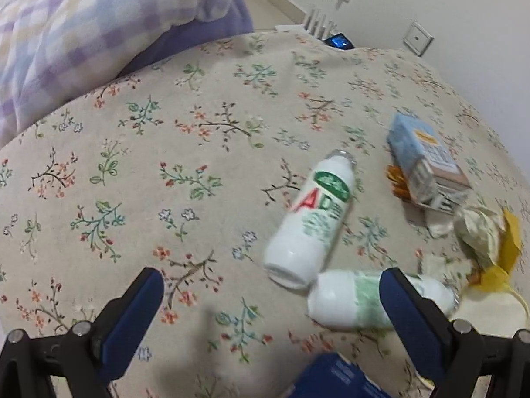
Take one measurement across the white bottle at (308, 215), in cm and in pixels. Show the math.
Real span ≈ 3.4 cm
Endpoints: (291, 205), (336, 231)
Span in pixels = √((336 - 291)² + (231 - 205)²) = 52 px
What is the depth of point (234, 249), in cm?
18.5
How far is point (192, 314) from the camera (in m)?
0.157
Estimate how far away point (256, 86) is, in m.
0.263
